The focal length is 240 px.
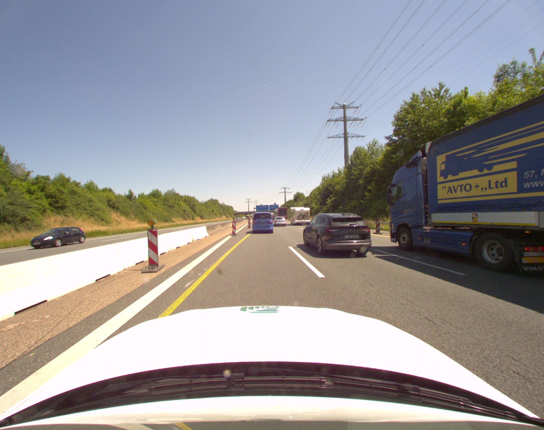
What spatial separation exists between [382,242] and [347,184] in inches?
1528

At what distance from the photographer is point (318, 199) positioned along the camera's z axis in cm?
7554

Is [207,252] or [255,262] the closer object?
[255,262]

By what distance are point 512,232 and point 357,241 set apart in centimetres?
391

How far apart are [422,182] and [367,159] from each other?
40.4 meters

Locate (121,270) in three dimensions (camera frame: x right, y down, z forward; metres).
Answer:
(-4.44, 1.60, 6.85)

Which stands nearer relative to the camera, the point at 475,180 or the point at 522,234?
the point at 522,234

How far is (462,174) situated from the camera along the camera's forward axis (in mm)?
7582

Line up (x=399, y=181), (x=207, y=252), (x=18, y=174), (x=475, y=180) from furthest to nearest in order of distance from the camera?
(x=18, y=174) > (x=399, y=181) > (x=207, y=252) > (x=475, y=180)

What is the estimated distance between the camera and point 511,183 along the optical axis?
622 centimetres

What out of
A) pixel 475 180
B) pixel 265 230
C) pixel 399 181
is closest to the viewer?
pixel 475 180

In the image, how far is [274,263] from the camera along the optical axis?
25.1 feet

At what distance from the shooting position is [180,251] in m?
10.7

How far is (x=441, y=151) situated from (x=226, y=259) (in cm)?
803

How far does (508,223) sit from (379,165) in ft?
120

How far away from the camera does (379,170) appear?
39.6 metres

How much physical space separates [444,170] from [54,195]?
4243 cm

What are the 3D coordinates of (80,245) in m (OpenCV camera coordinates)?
(-14.51, 2.28, 17.42)

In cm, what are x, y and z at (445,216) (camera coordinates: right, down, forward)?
(562, 5, 832)

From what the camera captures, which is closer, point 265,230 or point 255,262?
point 255,262

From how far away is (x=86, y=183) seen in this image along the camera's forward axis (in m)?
52.0

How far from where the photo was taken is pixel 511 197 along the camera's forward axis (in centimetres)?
622

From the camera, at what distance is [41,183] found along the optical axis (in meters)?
30.4
